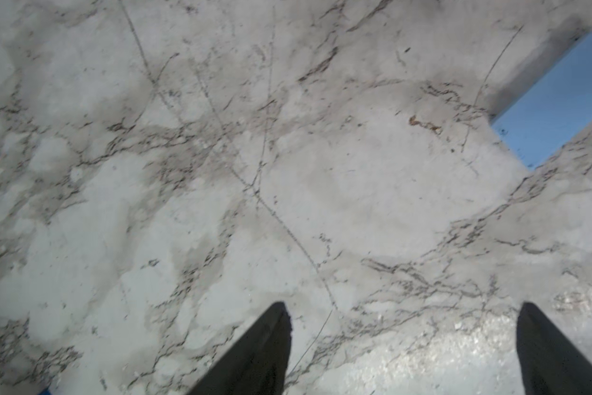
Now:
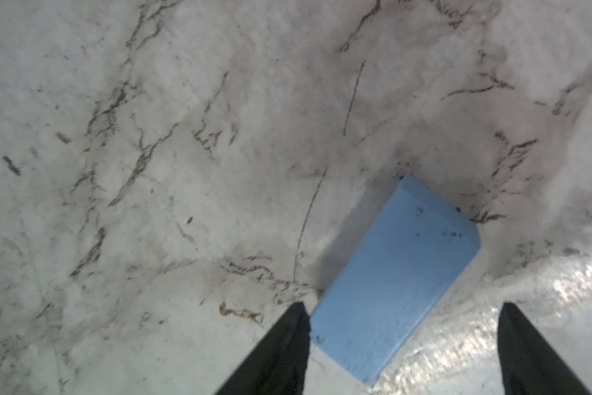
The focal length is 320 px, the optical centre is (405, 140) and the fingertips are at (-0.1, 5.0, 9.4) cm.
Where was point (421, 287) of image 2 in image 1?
[588, 103]
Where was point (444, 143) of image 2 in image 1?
out of view
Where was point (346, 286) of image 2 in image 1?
[529, 101]
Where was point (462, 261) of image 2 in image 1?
out of view
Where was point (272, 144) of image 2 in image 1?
[487, 2]
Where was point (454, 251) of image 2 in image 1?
out of view
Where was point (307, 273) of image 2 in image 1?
[486, 100]
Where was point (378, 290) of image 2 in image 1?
[557, 101]
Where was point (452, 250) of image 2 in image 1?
out of view
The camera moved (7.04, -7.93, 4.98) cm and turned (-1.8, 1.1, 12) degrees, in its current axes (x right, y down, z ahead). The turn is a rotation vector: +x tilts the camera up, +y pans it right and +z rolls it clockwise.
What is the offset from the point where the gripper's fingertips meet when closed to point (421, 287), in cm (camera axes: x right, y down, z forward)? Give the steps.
In image 1: (588, 103)
Lens distortion: small
Without the rotation = (588, 103) rotated by (1.8, -1.1, -12) degrees = (568, 57)
Parallax in y = 57 - 287 = -230 px
Pixels from centre = 57 - 140 = -83 px
Depth = (focal length · move down - pixels from centre · move ahead) / parallax = (320 · (-7.93) - (-83) · 4.98) / (-230) = (-2537.6 - (-413.34)) / (-230) = -2124.26 / (-230) = 9.2 cm
Right of the camera ≈ 0.5 cm
Down from the camera ≈ 4.0 cm
From the fingertips = (right, down, depth) - fingertips = (0.5, 4.0, 9.2) - (-0.1, 5.0, 9.4) = (0.6, -1.0, -0.2) cm
Between the fingers? maybe
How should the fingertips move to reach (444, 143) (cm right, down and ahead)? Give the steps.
In image 1: out of view, so can't triangulate
Depth ≈ 10.3 cm
Right of the camera = (x - centre x) · depth / focal length = (444 - 405) · 10.3 / 320 = 1.3 cm
Down from the camera = (y - centre y) · depth / focal length = (143 - 140) · 10.3 / 320 = 0.1 cm
From the fingertips = (right, down, depth) - fingertips = (1.3, 0.1, 10.3) - (-0.1, 5.0, 9.4) = (1.4, -4.9, 0.9) cm
Between the fingers? no
